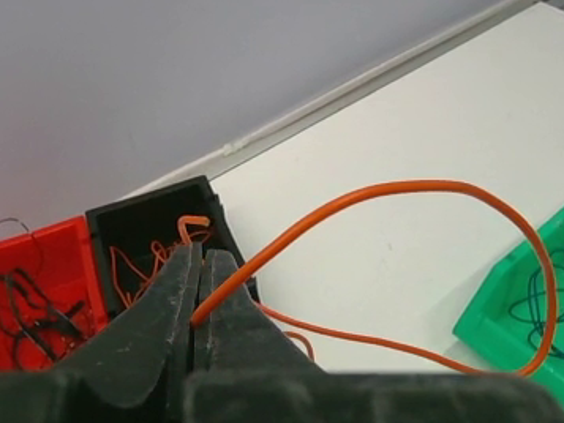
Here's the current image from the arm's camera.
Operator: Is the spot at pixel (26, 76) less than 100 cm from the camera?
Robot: Yep
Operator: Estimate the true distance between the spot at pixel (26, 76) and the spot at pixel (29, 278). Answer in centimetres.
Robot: 18.8 cm
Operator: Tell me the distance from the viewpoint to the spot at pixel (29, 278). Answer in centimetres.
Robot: 56.5 cm
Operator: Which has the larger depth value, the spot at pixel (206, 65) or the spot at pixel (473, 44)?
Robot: The spot at pixel (473, 44)
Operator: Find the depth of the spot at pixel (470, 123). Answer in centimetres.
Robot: 72.1 cm
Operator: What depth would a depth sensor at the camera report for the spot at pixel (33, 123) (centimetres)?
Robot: 56.7 cm
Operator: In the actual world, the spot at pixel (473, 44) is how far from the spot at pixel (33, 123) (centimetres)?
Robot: 56.4 cm
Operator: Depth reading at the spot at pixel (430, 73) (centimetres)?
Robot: 78.8 cm
